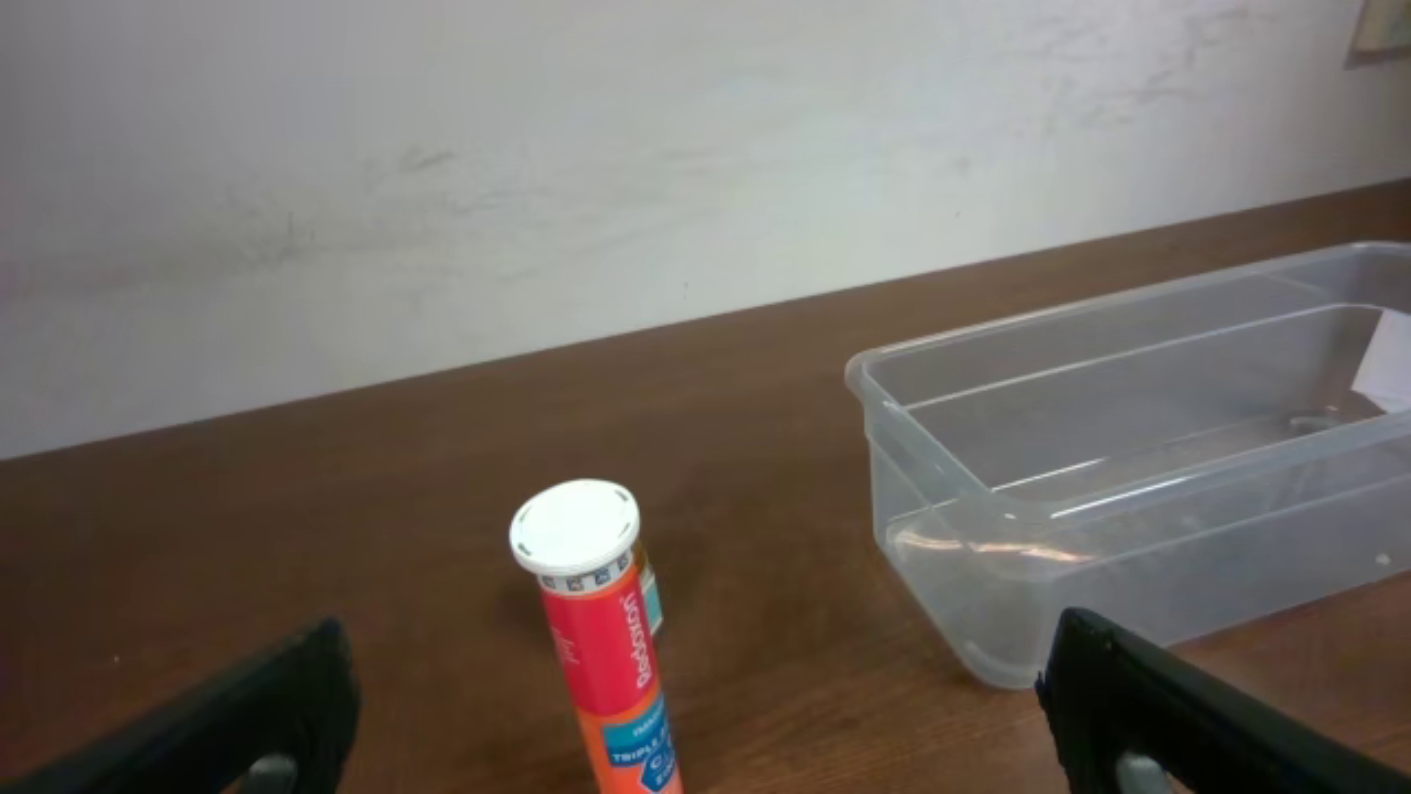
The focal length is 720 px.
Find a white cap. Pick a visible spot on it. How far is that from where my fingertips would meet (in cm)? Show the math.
Where the fingertips would meet: at (699, 652), depth ≈ 9.5 cm
White cap: at (576, 526), depth ≈ 18.3 cm
Forward = object depth − fingertip depth = 18.3 − 9.5 = 8.8 cm
Right of the fingertips ≈ -3.2 cm
Down from the fingertips ≈ -0.1 cm
Distance = √(forward² + right² + down²) = √(8.8² + (-3.2)² + (-0.1)²) = 9.4 cm
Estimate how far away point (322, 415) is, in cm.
56.4
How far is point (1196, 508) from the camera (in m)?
0.248
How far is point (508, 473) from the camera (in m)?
0.463
